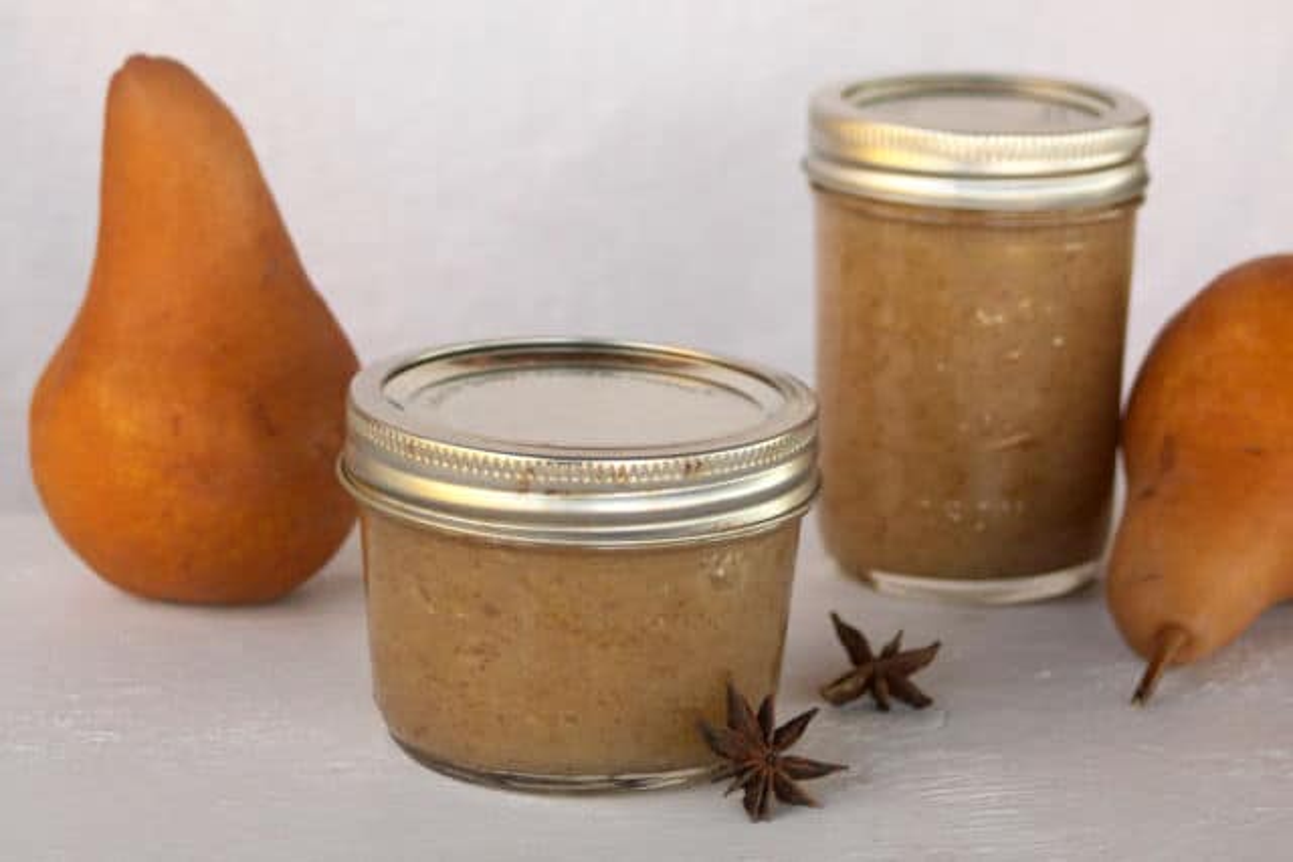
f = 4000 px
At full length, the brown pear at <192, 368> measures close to 10.6 centimeters.
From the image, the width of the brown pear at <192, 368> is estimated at 6.1 centimeters.
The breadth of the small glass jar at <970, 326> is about 6.2 centimeters.
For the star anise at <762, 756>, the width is 2.5 centimeters.
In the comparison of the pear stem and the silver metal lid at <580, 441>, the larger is the silver metal lid.
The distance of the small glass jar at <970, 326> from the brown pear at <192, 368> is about 15.6 centimeters.
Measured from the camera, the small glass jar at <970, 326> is 80.3 centimeters away.
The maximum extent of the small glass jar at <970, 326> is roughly 10.6 centimeters.
